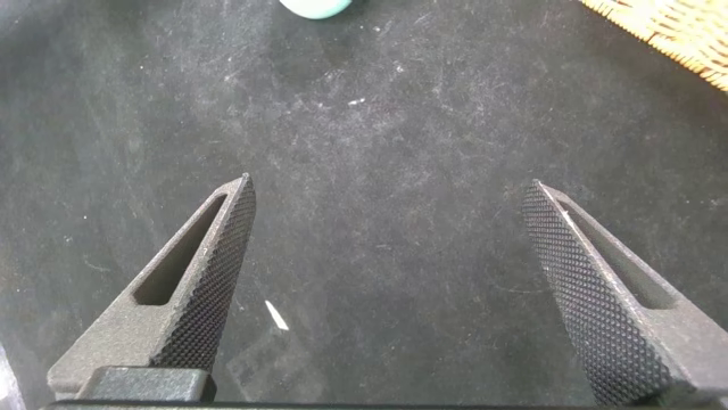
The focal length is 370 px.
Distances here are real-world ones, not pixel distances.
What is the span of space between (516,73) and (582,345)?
0.183m

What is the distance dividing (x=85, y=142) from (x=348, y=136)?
22.4 centimetres

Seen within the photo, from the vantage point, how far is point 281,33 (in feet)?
0.908

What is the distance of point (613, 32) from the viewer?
0.706 feet

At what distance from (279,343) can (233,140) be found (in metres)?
0.143

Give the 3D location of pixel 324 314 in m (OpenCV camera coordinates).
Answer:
(-0.022, 0.063, 0.220)

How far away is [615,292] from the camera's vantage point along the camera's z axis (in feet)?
0.257

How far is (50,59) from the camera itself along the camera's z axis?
33.3cm

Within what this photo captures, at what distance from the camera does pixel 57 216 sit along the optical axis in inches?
11.43

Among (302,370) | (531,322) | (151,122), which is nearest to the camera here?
(531,322)

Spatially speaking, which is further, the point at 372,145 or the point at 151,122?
the point at 151,122

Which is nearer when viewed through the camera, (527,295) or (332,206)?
(527,295)

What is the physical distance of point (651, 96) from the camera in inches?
7.98

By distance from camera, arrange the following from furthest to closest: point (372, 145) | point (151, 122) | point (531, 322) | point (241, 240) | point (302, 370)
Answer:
point (151, 122), point (372, 145), point (302, 370), point (531, 322), point (241, 240)

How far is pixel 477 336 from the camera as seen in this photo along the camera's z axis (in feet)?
0.647

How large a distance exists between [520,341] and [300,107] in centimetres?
19.8

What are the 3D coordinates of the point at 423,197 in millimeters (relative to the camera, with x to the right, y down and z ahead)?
(37, -7, 222)

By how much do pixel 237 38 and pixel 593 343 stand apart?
11.81 inches

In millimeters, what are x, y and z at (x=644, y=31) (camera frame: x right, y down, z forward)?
(159, -100, 206)

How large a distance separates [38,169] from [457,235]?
0.344 metres

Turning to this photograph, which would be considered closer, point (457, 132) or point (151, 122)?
point (457, 132)

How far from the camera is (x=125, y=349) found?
71mm

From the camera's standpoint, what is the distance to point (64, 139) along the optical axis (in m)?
0.307
